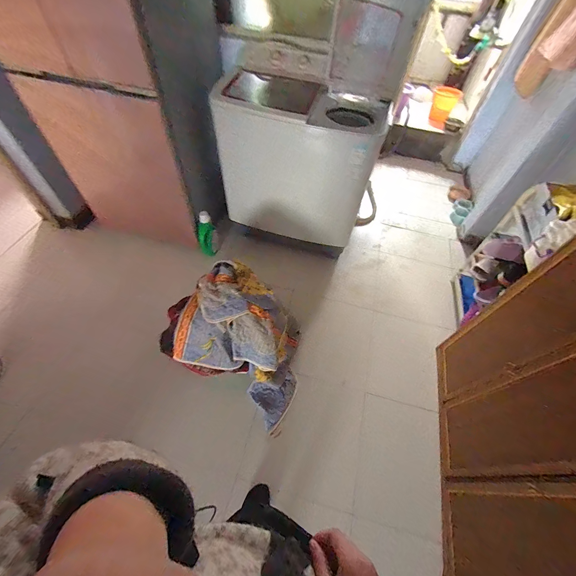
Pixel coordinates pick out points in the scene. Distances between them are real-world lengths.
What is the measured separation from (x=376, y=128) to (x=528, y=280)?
39.89 inches

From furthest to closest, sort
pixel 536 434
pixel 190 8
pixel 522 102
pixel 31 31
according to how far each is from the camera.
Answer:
1. pixel 522 102
2. pixel 190 8
3. pixel 31 31
4. pixel 536 434

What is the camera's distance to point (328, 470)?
138.2cm

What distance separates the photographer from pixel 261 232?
2052 millimetres

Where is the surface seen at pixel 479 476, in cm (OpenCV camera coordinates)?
(71.5, 70.5, 104.0)

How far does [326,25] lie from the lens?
1.370 m

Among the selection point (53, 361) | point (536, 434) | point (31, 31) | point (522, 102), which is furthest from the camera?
point (522, 102)

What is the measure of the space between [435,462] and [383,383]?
43.0cm

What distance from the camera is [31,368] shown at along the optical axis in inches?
64.31

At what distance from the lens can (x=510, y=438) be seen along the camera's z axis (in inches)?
37.86

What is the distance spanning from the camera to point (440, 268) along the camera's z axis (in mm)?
1912

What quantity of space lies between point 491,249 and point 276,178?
52.35 inches

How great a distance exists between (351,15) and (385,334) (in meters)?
1.590

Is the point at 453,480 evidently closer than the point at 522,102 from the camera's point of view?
Yes

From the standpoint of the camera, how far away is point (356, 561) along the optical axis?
1.117ft

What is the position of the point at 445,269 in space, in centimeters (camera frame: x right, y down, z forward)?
(107.1, -12.9, 191.4)

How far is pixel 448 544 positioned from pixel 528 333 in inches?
35.68

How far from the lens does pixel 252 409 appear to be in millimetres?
1369

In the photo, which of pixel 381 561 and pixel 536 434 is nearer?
pixel 536 434

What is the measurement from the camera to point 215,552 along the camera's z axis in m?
0.245

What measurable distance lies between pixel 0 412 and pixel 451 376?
2312 mm

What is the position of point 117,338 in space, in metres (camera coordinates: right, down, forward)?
(-1.185, 0.352, 1.961)

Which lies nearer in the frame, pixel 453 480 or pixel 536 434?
pixel 536 434
